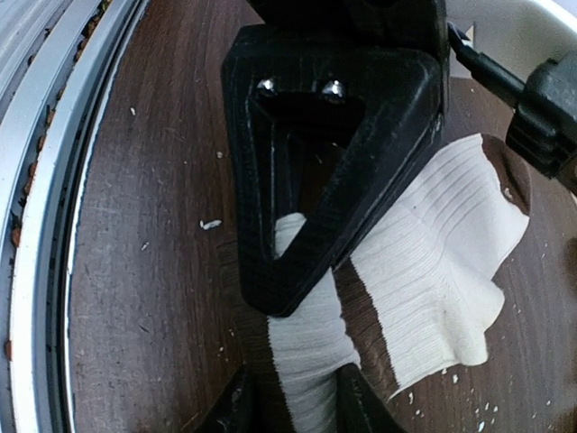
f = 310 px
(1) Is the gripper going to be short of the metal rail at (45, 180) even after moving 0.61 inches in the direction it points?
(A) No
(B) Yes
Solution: B
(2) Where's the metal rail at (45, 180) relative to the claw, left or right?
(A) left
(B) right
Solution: A
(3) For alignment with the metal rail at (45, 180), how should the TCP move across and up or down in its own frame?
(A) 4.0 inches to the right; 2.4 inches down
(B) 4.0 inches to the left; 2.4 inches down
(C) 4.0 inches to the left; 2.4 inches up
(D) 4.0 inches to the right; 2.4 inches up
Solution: C
